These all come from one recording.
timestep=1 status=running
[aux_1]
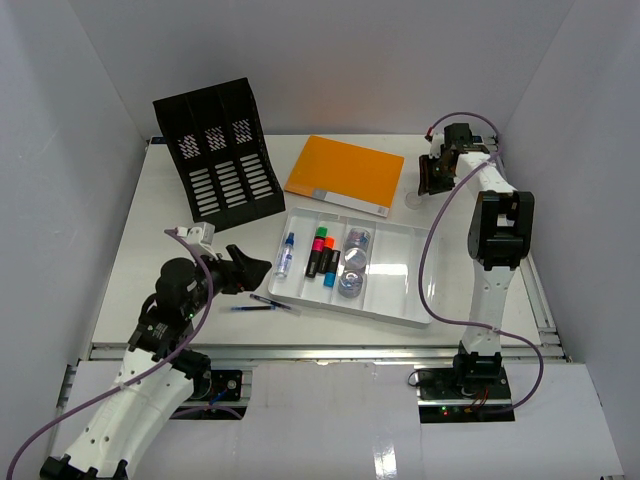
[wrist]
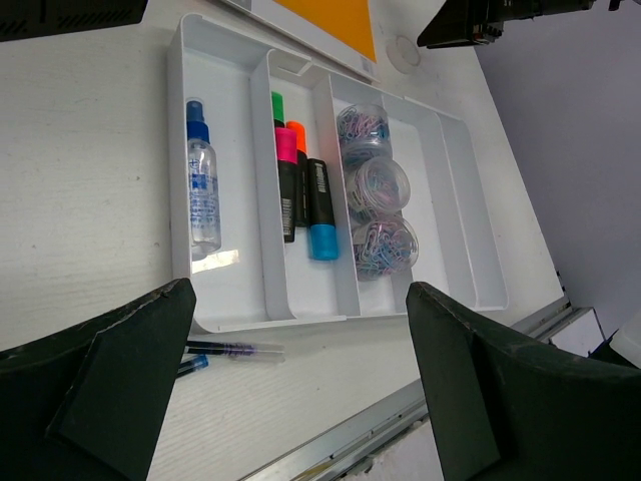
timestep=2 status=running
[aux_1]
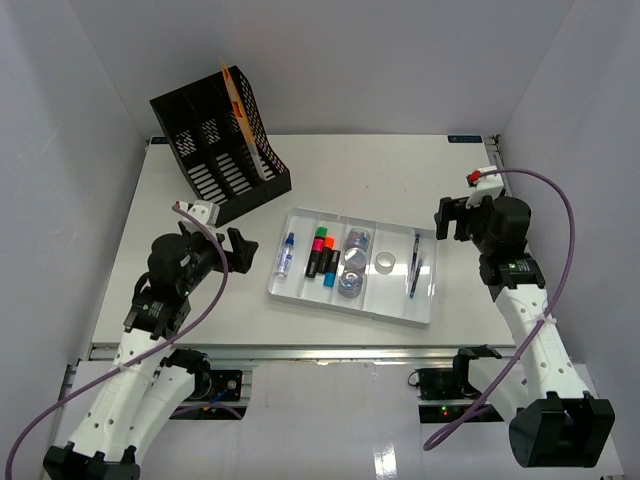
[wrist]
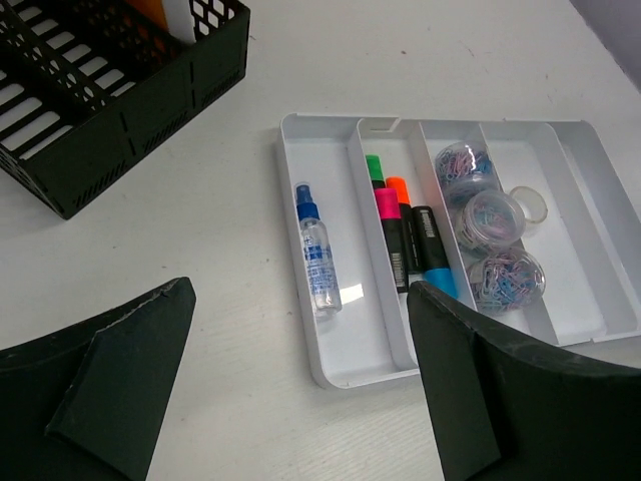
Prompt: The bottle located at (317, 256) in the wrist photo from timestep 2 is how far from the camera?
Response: Approx. 362 mm.

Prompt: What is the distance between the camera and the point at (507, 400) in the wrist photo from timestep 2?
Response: Approx. 73 mm.

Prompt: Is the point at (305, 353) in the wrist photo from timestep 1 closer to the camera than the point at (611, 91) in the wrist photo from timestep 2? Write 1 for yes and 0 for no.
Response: 1

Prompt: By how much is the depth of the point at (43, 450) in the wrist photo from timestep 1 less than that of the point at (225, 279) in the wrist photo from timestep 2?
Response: 293 mm.

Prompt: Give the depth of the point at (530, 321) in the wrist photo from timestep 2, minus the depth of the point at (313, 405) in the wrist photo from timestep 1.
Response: 59 mm.

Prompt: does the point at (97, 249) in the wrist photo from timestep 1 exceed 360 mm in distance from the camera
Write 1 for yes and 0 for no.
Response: 0

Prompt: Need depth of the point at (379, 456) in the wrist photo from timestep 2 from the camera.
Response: Approx. 335 mm.

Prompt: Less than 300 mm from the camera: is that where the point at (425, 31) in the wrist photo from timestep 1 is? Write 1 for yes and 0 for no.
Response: 0

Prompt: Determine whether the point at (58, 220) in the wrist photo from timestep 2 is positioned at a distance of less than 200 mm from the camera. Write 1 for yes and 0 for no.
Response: 0

